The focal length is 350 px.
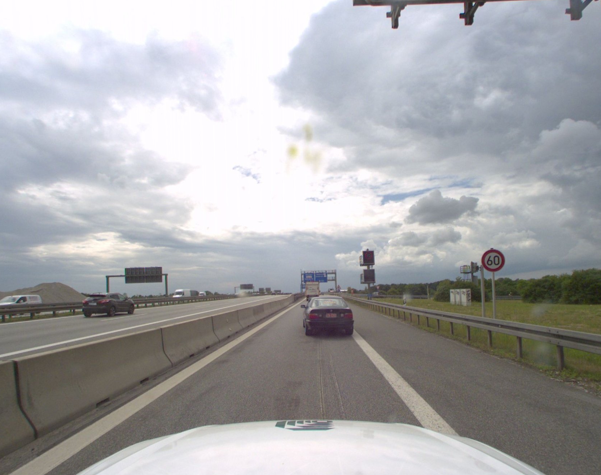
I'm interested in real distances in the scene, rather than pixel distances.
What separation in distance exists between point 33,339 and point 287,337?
877 centimetres

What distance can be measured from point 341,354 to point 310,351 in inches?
38.0

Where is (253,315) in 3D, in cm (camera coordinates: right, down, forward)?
(-234, 379, 1693)

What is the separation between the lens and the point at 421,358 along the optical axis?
7410mm

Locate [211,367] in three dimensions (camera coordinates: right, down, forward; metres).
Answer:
(-1.80, 2.58, 6.78)

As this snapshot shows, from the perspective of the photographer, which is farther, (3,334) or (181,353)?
(3,334)

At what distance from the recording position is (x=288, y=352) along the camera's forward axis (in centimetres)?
854

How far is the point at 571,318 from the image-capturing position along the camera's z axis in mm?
17938

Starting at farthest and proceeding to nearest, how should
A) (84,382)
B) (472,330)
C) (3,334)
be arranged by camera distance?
(3,334) > (472,330) > (84,382)

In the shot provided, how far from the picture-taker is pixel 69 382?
425 centimetres

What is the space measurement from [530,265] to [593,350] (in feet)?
20.4

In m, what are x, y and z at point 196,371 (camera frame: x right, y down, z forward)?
(-2.01, 2.55, 6.50)

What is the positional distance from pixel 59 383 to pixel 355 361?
5.23 meters

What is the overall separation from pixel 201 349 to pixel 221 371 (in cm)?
240

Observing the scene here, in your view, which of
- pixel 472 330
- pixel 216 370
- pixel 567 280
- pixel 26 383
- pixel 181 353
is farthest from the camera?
pixel 567 280

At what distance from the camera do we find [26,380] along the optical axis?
3645mm

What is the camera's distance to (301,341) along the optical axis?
33.9ft

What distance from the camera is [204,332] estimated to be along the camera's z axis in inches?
377

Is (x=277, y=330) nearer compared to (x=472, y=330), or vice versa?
(x=472, y=330)

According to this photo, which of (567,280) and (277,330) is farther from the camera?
(567,280)

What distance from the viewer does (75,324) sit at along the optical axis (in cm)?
1766

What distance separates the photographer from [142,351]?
240 inches

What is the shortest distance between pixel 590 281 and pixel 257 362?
129 feet
